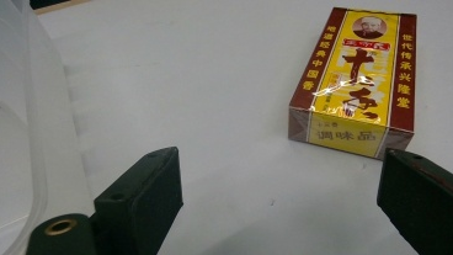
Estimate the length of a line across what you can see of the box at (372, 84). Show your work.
Real size ~ 5.8 cm
Edges: (302, 78), (414, 88)
Size in pixels = sqrt((414 - 302)**2 + (88 - 78)**2) = 112 px
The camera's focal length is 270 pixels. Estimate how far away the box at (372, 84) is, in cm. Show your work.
Distance from the camera = focal length * real size / size in pixels = 270 * 5.8 / 112 = 14.0 cm
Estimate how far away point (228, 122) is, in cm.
16.5
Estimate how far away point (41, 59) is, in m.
0.149
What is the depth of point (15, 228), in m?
0.125
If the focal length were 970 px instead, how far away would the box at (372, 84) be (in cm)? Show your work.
Distance from the camera = focal length * real size / size in pixels = 970 * 5.8 / 112 = 50.2 cm
